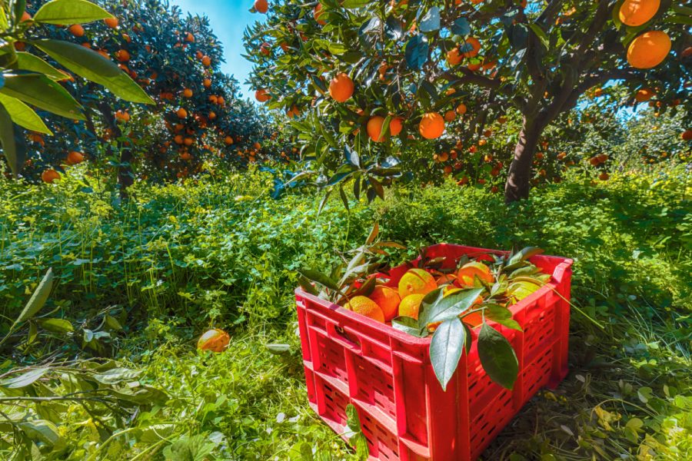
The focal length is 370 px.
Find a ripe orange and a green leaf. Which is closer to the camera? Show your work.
Ripe orange: at (649, 49), depth ~ 68.7 cm
Green leaf: at (94, 68), depth ~ 29.2 cm
Comparison: 29.2 < 68.7
Closer: green leaf
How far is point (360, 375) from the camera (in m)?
0.65
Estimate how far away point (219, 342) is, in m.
0.97
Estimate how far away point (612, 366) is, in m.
0.83
